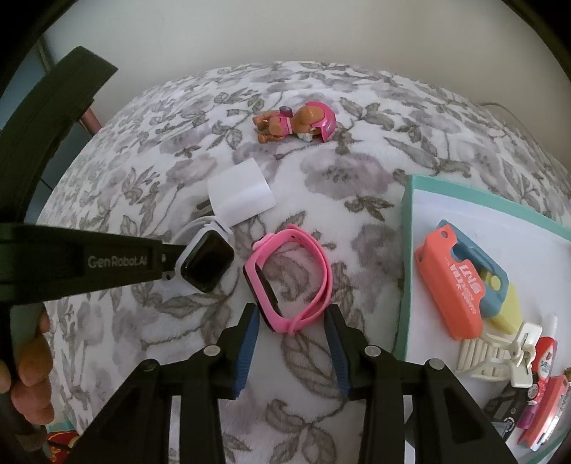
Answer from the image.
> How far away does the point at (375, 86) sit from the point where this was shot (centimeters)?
About 24 centimetres from the camera.
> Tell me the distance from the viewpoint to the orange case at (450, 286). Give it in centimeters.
It's roughly 10 centimetres from the lens.
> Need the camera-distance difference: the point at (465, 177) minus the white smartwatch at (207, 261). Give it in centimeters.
The gap is 2 centimetres.
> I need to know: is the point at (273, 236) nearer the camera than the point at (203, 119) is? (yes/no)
yes
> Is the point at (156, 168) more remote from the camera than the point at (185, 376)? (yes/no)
yes
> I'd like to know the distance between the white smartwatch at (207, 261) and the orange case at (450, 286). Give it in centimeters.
About 14 centimetres, straight-line.
